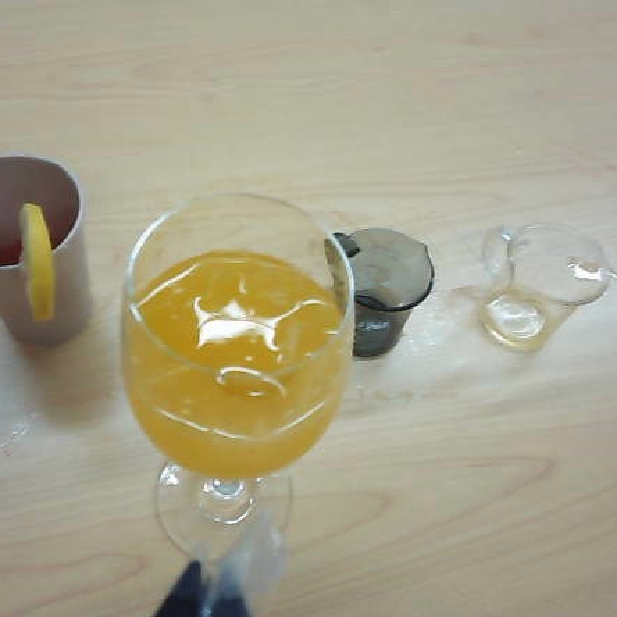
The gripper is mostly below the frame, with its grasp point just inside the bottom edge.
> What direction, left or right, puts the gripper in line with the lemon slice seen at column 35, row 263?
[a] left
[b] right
a
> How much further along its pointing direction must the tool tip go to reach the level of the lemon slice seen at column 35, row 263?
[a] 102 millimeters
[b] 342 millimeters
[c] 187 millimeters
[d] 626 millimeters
c
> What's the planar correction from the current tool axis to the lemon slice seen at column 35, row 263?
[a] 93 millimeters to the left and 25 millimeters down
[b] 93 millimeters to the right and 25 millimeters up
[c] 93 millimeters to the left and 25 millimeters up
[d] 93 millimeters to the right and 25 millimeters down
a
